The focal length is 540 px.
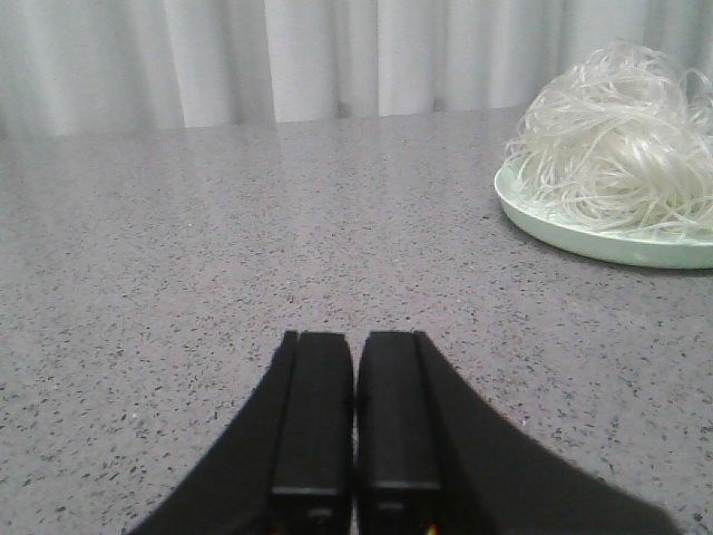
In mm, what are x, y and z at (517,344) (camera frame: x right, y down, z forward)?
(72, 46, 247)

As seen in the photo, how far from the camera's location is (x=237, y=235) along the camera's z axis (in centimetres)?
37.6

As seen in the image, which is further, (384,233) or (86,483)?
(384,233)

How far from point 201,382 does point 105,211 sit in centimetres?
25.4

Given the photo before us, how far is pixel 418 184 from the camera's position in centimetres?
44.9

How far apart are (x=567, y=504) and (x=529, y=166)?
13.90 inches

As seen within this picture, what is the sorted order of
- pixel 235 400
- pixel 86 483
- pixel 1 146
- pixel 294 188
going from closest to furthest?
pixel 86 483, pixel 235 400, pixel 294 188, pixel 1 146

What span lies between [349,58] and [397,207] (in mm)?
363

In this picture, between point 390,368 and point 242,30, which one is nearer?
point 390,368

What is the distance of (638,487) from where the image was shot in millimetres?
176

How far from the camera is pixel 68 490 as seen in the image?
0.189 metres

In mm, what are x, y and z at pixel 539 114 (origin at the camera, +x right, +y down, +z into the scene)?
(126, -89, 379)

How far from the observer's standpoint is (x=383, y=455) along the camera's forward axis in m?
0.080

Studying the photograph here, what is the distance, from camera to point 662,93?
1.062ft

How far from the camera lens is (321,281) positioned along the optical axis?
31.1 centimetres

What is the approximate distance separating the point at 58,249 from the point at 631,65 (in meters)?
0.394

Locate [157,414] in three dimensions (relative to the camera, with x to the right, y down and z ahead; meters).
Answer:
(-0.080, 0.069, 0.221)

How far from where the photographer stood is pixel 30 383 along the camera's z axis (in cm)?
24.5

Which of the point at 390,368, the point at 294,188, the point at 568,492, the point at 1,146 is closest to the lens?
the point at 568,492

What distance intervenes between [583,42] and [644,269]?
18.37 inches

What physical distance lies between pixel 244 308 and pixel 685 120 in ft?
0.895

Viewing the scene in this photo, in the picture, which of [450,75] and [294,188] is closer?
[294,188]

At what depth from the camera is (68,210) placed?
444 mm
